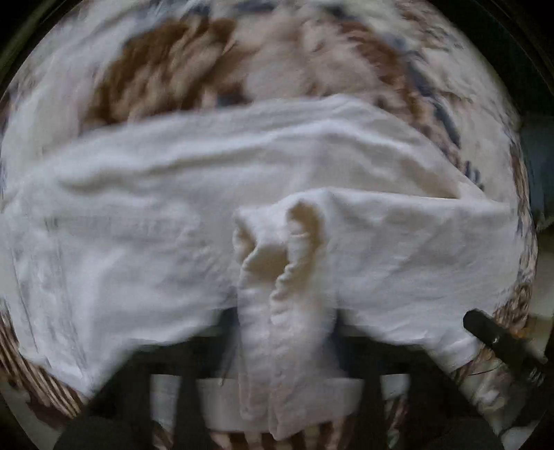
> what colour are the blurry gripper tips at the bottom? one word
black
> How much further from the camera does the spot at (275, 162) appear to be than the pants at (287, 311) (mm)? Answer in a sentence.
From the camera, the spot at (275, 162) is more distant than the pants at (287, 311) by 23 mm.
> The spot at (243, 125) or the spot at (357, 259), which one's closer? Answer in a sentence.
Checking the spot at (357, 259) against the spot at (243, 125), the one with less depth is the spot at (357, 259).
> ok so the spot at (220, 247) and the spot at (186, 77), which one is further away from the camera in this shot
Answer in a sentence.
For the spot at (220, 247) versus the spot at (186, 77), the deeper object is the spot at (186, 77).
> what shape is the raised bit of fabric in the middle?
a pinched, ridge-like fold
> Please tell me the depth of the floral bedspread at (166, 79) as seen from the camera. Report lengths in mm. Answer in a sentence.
The floral bedspread at (166, 79) lies at roughly 130 mm from the camera.
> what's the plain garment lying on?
It's lying on a floral-patterned fabric that looks like a bedspread.
